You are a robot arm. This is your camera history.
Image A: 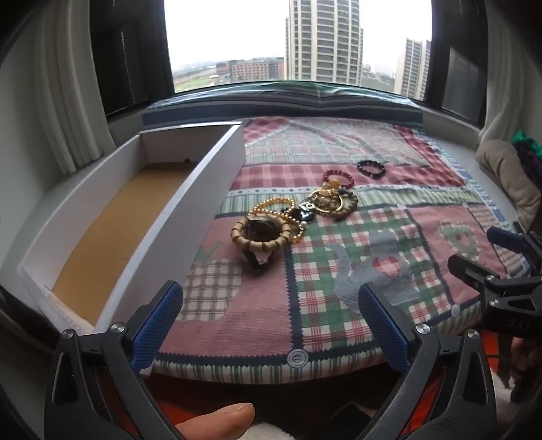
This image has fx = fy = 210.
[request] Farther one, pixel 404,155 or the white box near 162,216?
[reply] Pixel 404,155
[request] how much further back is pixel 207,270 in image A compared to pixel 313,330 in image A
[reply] Approximately 6.7 cm
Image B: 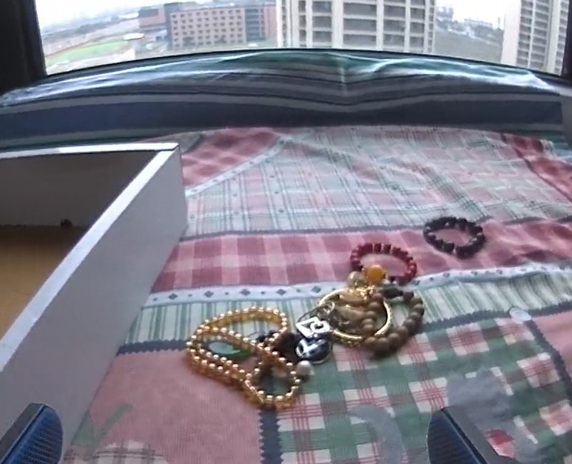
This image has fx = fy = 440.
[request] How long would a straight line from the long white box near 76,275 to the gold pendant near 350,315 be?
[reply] Approximately 22.0 cm
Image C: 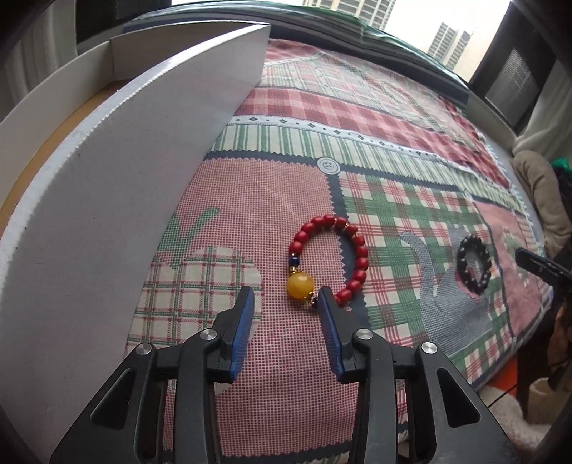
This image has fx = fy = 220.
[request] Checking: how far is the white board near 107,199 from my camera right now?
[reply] Approximately 7.1 cm
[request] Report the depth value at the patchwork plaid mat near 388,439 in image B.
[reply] Approximately 26.6 cm
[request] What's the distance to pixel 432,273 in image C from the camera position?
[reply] Approximately 16.5 cm
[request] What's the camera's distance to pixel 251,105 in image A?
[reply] Approximately 67.4 cm
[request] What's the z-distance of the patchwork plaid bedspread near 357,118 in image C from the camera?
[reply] Approximately 27.0 cm
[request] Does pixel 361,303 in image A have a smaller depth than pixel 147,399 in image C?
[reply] No
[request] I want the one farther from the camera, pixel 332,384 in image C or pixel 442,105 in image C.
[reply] Pixel 442,105 in image C
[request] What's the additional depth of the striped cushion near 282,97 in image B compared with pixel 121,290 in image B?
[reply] Approximately 42.1 cm
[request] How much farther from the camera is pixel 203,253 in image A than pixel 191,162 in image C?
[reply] 14.9 cm
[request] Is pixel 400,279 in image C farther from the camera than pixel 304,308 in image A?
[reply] No
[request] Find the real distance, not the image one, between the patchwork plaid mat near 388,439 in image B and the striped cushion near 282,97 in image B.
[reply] Approximately 62.3 cm
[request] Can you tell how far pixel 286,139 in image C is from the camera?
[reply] Approximately 21.0 cm
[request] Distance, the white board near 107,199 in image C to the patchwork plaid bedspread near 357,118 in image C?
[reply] Approximately 30.9 cm
